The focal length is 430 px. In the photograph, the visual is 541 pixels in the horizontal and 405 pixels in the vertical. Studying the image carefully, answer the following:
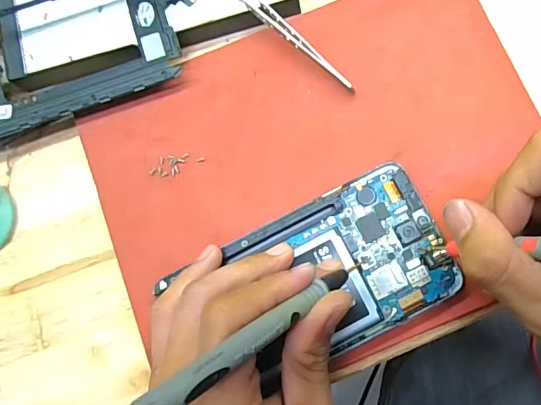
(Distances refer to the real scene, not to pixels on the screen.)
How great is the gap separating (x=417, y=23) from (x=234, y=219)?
158 mm

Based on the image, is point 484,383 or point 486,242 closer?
point 486,242

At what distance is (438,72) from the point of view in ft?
0.78

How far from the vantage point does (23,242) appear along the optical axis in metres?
0.28

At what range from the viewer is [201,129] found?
10.15 inches

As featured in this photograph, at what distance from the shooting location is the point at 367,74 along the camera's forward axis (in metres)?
0.24

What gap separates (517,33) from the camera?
23.2 centimetres

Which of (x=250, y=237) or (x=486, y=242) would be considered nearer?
(x=486, y=242)

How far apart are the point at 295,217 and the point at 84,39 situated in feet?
0.62

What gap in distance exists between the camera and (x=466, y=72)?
0.23m

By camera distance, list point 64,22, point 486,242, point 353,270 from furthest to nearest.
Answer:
point 64,22 > point 353,270 > point 486,242

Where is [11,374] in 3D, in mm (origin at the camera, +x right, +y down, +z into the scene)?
(-141, 96, 267)

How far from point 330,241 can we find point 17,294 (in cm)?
18.2

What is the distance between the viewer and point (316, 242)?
225 millimetres

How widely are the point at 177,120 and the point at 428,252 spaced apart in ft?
0.53

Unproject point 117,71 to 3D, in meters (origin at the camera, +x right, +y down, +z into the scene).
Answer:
(-0.084, -0.075, 0.262)

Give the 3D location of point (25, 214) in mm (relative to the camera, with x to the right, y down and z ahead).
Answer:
(-142, 7, 282)

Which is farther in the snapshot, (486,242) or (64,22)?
(64,22)

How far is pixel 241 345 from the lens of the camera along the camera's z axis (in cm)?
15.2

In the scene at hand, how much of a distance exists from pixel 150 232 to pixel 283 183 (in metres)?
0.08

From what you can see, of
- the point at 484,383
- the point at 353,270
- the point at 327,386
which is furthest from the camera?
the point at 484,383

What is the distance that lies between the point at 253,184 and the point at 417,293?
107 mm

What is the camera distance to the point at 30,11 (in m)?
0.30
